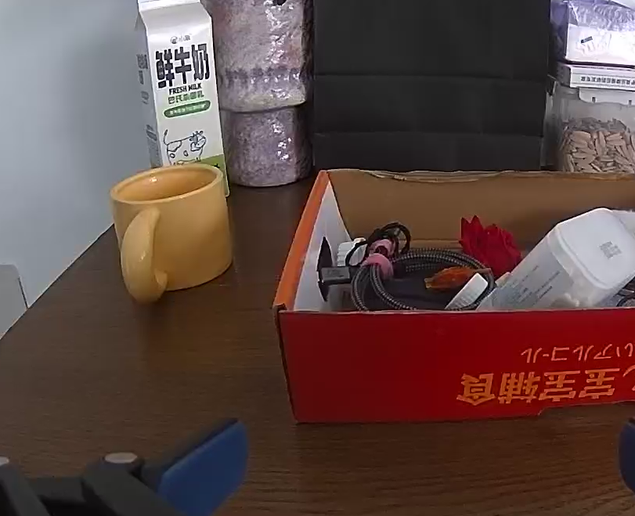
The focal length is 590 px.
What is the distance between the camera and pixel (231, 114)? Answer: 658 millimetres
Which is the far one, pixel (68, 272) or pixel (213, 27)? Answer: pixel (213, 27)
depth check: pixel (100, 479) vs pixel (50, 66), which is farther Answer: pixel (50, 66)
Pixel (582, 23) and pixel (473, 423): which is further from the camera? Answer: pixel (582, 23)
